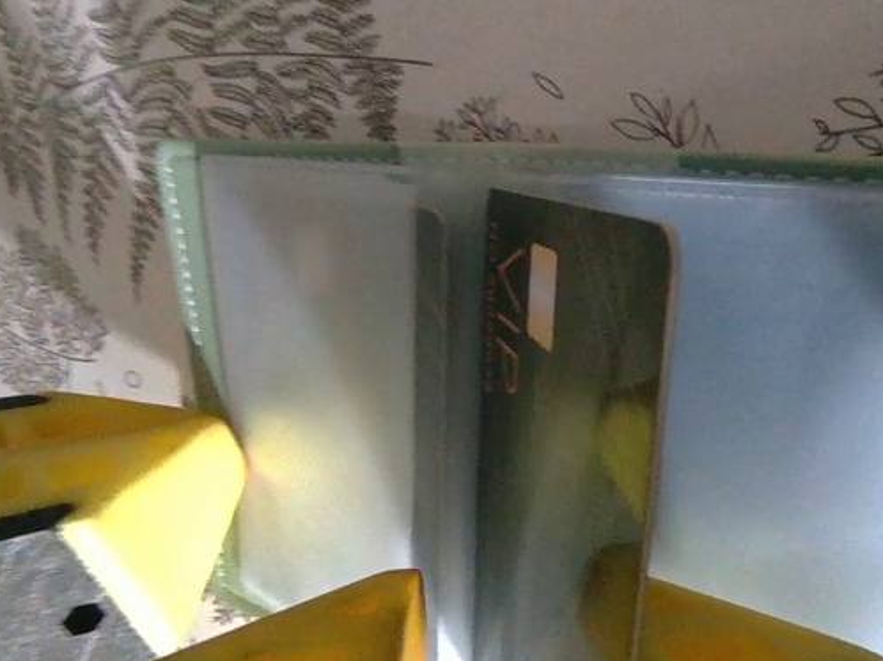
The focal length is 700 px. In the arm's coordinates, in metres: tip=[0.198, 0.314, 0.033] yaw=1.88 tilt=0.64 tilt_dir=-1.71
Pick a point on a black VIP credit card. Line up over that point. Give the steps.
Black VIP credit card: at (570, 376)
Spot straight below the gripper: (510, 597)
Error right in the picture ≈ 0.013 m
Error up in the picture ≈ 0.034 m
Picture right, in the arm's axes = (cos(yaw), sin(yaw)) = (cos(1.88), sin(1.88)) = (-0.304, 0.953)
Picture up, in the arm's axes = (-sin(yaw), cos(yaw)) = (-0.953, -0.304)
Move = error right · picture right + error up · picture up = 0.013 · (-0.304, 0.953) + 0.034 · (-0.953, -0.304) = (-0.036, 0.002) m
Goal = tip + move = (0.198, 0.314) + (-0.036, 0.002) = (0.162, 0.316) m
Distance to move = √((-0.036)² + 0.002²) = 0.036 m
Lined up to begin with (within 0.02 m)? 0.036 ≥ 0.02, so no
